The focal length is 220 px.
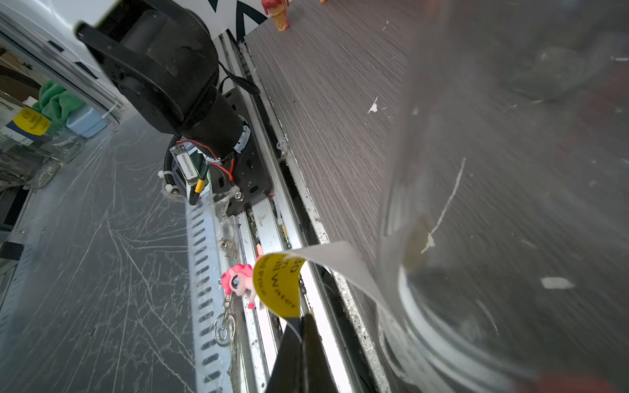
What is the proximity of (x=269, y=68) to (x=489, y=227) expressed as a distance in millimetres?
325

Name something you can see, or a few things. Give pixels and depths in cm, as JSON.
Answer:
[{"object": "label", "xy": [278, 282], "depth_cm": 9.7}, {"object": "bottle", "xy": [493, 220], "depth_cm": 15.1}]

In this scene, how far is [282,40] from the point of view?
1.147ft

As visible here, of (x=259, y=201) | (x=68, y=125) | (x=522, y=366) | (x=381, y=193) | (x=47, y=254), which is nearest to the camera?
(x=522, y=366)

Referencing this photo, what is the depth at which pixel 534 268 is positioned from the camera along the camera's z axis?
0.440ft

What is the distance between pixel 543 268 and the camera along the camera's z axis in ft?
0.436

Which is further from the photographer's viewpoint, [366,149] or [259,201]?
[259,201]

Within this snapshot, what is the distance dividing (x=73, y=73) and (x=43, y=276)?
0.351 meters

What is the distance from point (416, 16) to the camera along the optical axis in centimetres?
25.6

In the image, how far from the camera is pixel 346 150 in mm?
220

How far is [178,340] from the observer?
0.206m

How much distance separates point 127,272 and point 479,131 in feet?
1.291

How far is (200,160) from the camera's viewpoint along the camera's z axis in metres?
0.272

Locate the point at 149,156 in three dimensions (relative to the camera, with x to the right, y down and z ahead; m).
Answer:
(-0.248, -0.063, 0.357)

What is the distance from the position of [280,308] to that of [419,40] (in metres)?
0.287

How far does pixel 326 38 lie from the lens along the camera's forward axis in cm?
30.6

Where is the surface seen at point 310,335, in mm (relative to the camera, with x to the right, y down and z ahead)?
(3, 45, 78)

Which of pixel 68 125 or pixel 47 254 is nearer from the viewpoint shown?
pixel 47 254
